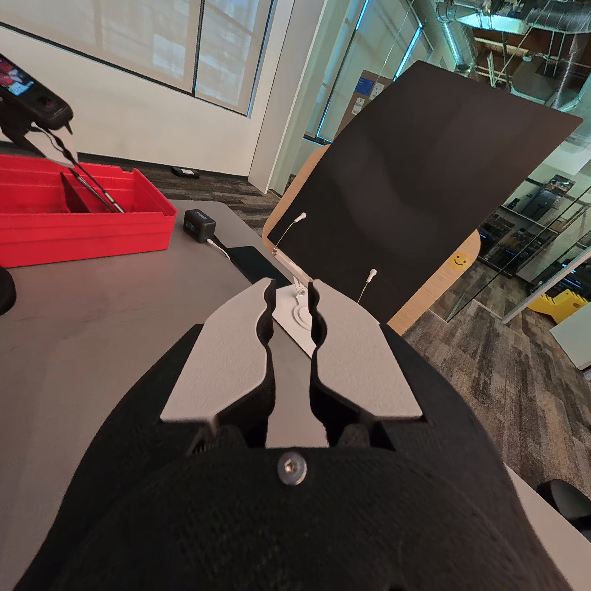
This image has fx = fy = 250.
> Could you estimate how far the red tray at (83,236) is from the camera? Roughly is fine.
17 in
> Could you estimate how far the grey table at (112,319) is from the camera? Roughly is fine.
16 in
> is the small black box at (199,225) closer than 40 in to the camera
yes
> Find the depth of the point at (13,130). Roughly is fine.
15 in
